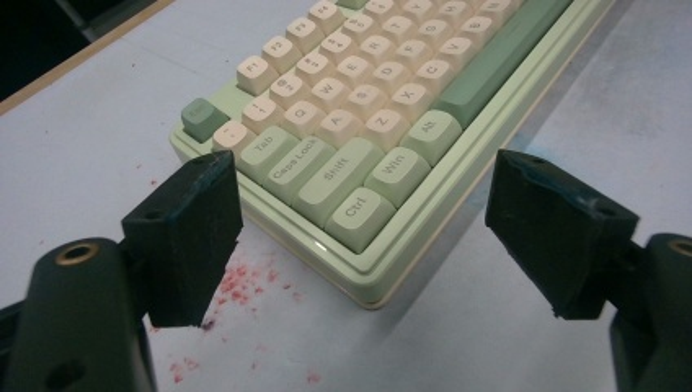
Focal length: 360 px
- Give your best guess for how wide the Ctrl key is.
- 0.8 in
